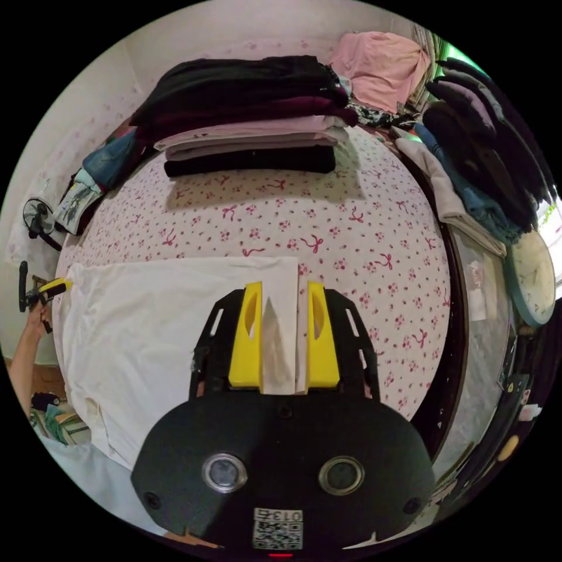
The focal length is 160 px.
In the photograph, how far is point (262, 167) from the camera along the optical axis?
0.815 feet

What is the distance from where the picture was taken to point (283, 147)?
0.207m

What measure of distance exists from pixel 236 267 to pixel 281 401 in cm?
18.1

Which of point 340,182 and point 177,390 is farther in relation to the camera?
point 340,182

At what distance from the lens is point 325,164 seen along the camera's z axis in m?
0.230

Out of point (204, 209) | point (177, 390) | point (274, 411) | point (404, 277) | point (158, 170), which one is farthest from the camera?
point (158, 170)

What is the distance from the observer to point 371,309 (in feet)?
0.620

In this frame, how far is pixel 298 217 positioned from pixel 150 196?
12.91 inches

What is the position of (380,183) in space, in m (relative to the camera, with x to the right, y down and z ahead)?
(0.186, -0.195, 0.243)

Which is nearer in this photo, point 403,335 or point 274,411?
point 274,411

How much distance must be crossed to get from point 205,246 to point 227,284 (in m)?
0.071

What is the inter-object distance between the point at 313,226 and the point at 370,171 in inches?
7.86

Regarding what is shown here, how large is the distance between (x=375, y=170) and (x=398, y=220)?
132 millimetres

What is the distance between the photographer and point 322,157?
0.726 ft

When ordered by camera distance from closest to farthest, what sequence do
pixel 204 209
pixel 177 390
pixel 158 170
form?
pixel 177 390 < pixel 204 209 < pixel 158 170

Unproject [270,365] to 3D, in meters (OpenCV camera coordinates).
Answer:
(-0.015, 0.092, 0.177)

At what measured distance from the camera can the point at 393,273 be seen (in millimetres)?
200

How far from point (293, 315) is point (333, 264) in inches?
3.32

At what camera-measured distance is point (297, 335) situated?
18.4 cm

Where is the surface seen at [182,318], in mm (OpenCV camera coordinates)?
(-133, 42, 191)

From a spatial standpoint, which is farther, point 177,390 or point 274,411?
point 177,390

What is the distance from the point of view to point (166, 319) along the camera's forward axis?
0.626 ft

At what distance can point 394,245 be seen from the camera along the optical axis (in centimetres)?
21.0
